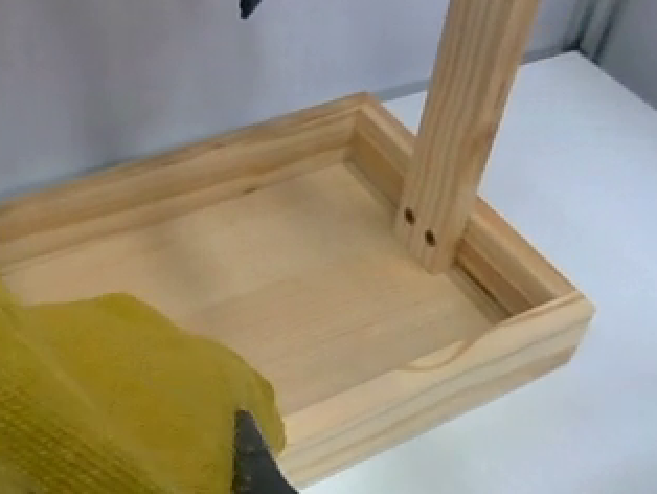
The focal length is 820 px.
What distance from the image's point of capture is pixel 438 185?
0.52 m

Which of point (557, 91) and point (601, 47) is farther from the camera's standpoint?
point (601, 47)

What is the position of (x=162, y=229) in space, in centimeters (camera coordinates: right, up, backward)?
(-11.5, 1.2, -55.6)

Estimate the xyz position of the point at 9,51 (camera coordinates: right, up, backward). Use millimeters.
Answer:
(-213, 131, -535)

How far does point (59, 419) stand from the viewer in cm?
7.7

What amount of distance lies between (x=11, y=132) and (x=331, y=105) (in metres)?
0.23

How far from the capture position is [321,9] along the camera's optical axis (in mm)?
652

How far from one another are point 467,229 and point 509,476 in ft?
0.52

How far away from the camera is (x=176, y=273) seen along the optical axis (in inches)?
20.80

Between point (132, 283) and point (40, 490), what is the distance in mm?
451

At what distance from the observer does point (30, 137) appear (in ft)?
1.91

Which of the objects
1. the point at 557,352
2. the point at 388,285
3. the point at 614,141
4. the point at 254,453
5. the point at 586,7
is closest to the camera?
the point at 254,453

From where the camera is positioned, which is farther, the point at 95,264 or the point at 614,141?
the point at 614,141

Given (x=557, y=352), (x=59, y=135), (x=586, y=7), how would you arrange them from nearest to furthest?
(x=557, y=352) < (x=59, y=135) < (x=586, y=7)

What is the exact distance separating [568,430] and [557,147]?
0.27 metres

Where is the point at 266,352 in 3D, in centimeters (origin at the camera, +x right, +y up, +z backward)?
(-3.8, -6.4, -48.8)

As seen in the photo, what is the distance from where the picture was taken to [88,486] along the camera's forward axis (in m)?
0.08

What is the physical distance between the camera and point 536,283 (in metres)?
0.49

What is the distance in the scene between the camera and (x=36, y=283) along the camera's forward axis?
0.51m

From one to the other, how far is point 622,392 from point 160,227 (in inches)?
12.18

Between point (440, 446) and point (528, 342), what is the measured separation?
0.07 m

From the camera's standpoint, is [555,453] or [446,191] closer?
[555,453]

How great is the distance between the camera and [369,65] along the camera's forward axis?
0.72m
